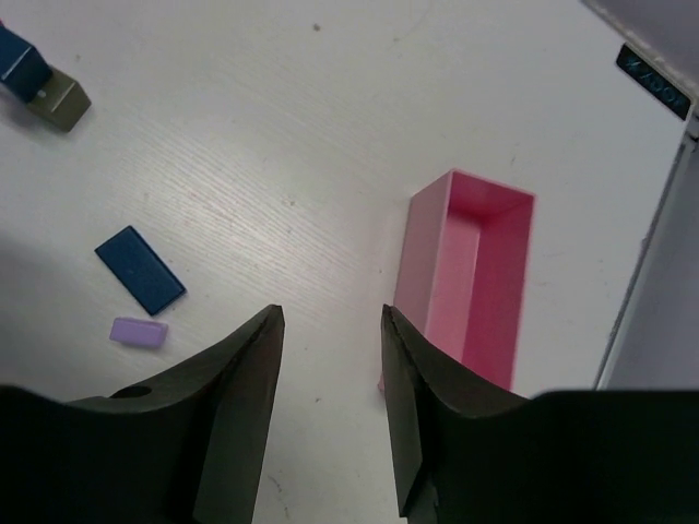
Moving the purple block at <132, 332> toward the pink tray at <460, 288>: is that a move to the left or to the right in this view? Answer in JSON.
Answer:
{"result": "right"}
Does a forward translation of 3 inches carry the gripper's fingertips past the point level with the pink tray at <460, 288>? Answer in JSON.
Answer:
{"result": false}
If the gripper moves 1 inch straight forward, do its fingertips undershoot the position level with the purple block at <132, 332>? Answer in JSON.
Answer:
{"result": true}
The pink tray at <460, 288> doesn't move. Which way, right or left, does the dark blue cube at <127, 255> need to travel in the image to reach it? Answer in JSON.
Answer:
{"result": "right"}
After a forward step of 6.8 inches, would the gripper's fingertips sit short of the dark blue cube at <127, 255>? Answer in JSON.
Answer:
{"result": false}
